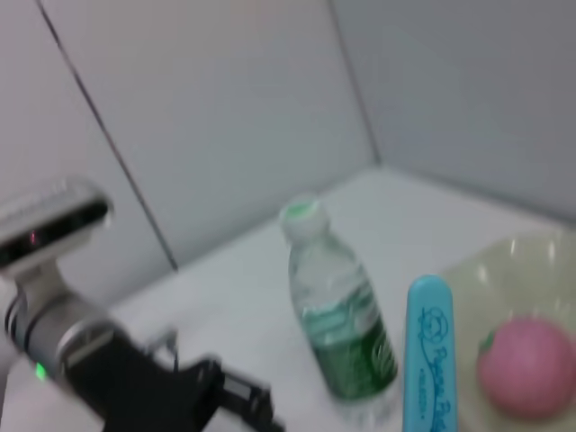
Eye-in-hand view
(1) What distance is the bottle seen at (342, 333) from the camera at in meters? Leave out the unit.
Solution: 0.386
(2) I'm trying to figure out if the spot at pixel (457, 166) or the spot at pixel (208, 355) is closer to the camera. Which?
Solution: spot at pixel (208, 355)
(3) What's the camera's distance to the spot at pixel (344, 195) in meters? Leave out the unit.
Solution: 0.816
(4) Order the spot at pixel (271, 221) and the spot at pixel (464, 31) by distance to the camera: which is closest?
Solution: spot at pixel (464, 31)
(5) Is the spot at pixel (289, 351) in front of the spot at pixel (480, 157), as seen from the camera?
Solution: yep
(6) Q: distance between the bottle seen at (342, 333) and the spot at pixel (344, 195) in meters? Leave out the unit.
Solution: 0.447
(7) Can you measure the spot at pixel (464, 31) to the spot at pixel (480, 157) in meters? Leave out the unit.
Solution: 0.152
